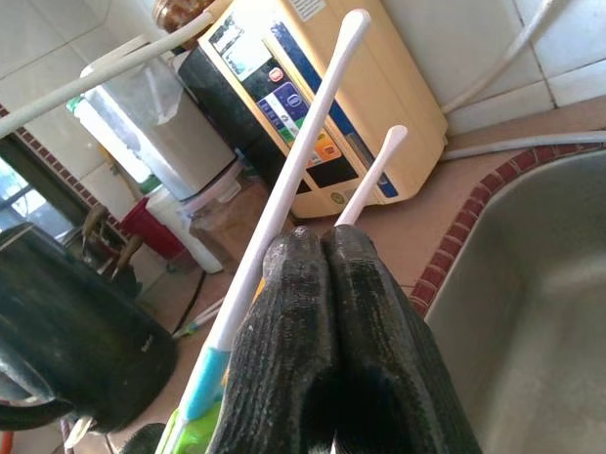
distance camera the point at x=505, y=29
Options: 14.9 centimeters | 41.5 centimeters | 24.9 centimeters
41.5 centimeters
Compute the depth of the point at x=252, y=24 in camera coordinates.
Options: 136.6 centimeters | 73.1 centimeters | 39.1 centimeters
39.1 centimeters
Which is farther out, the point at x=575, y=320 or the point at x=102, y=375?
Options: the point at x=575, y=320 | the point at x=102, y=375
the point at x=102, y=375
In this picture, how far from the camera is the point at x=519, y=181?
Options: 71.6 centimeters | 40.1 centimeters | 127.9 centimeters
40.1 centimeters
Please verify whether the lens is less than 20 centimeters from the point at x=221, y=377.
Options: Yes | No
Yes
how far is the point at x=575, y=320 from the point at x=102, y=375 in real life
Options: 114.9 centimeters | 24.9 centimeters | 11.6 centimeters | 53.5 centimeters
53.5 centimeters
